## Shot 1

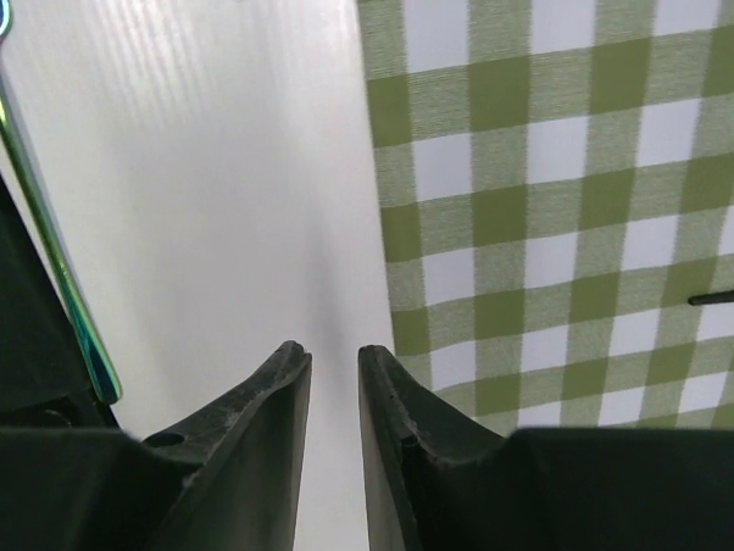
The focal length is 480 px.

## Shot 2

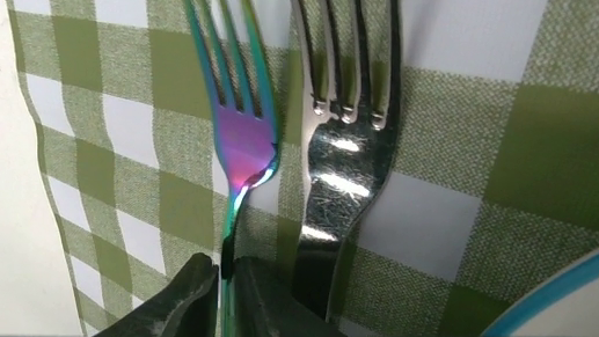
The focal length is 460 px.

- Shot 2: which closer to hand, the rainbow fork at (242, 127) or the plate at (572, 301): The rainbow fork.
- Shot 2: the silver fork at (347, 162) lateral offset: Right: 30 millimetres.
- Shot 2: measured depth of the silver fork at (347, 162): 110 millimetres.
